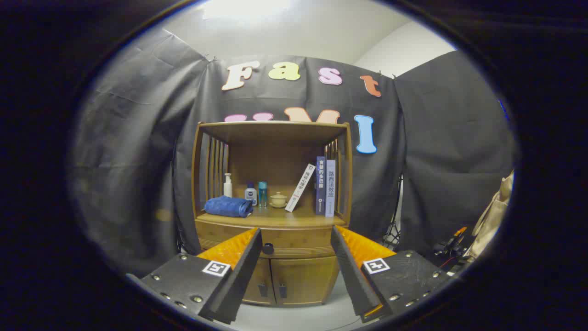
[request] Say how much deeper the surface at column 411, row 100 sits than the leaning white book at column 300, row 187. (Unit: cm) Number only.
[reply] 26.3
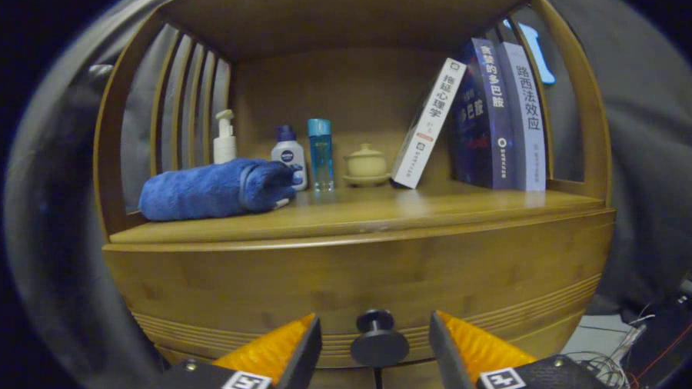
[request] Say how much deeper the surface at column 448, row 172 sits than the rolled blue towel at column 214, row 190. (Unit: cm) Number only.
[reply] 27.4
